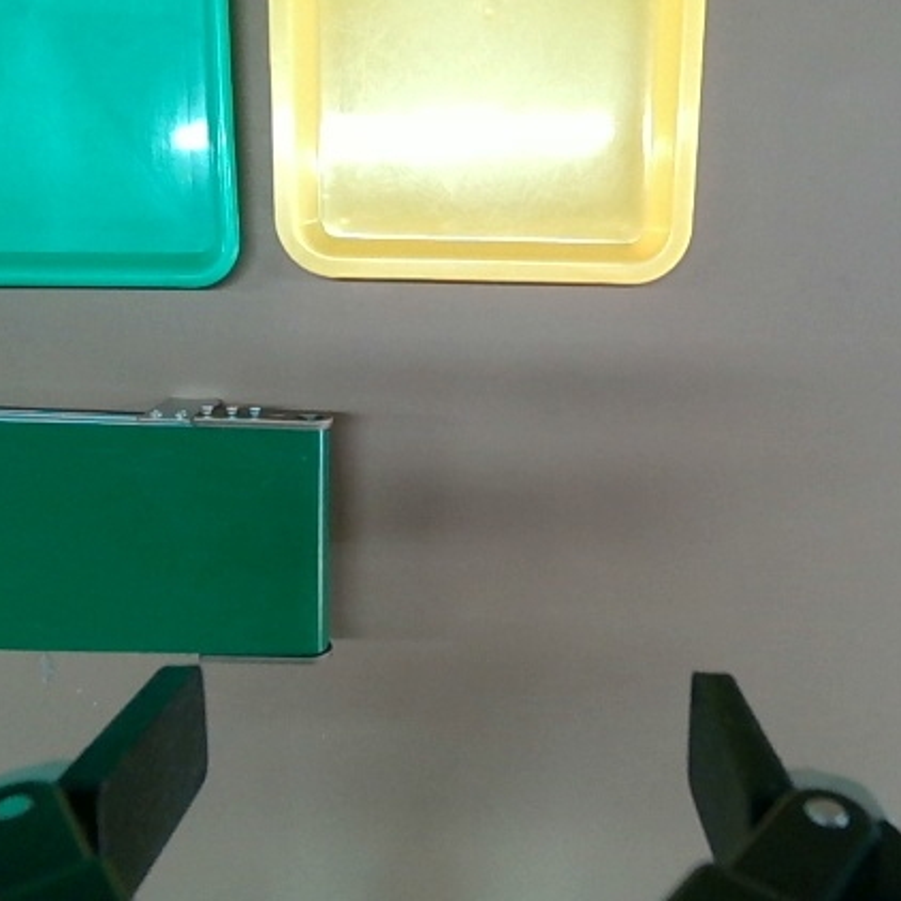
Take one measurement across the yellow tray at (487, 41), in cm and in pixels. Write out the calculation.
Actual size ~ 26.3 cm
Opposite edges: (274, 80), (699, 80)
Size in the image = 699 - 274 = 425 px
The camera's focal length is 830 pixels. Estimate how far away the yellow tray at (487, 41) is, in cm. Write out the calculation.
Depth = focal length * actual size / size in the image = 830 * 26.3 / 425 = 51.4 cm
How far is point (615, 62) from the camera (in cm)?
53.2
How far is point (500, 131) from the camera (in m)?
0.538
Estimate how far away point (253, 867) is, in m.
0.626
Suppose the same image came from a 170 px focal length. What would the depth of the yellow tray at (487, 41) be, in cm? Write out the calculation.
Depth = focal length * actual size / size in the image = 170 * 26.3 / 425 = 10.5 cm
